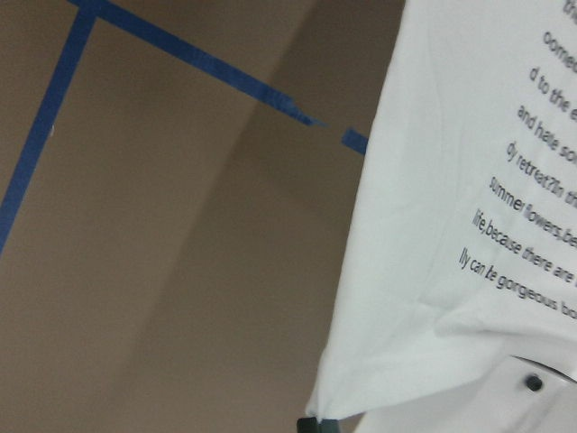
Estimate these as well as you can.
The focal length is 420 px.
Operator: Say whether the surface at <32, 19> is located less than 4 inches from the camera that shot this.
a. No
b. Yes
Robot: a
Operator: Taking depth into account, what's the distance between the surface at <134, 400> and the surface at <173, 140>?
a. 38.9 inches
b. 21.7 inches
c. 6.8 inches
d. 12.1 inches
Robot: c
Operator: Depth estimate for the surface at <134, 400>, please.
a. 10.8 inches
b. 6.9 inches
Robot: a
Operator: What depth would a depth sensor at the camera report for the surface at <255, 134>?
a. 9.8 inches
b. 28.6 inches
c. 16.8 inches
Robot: a
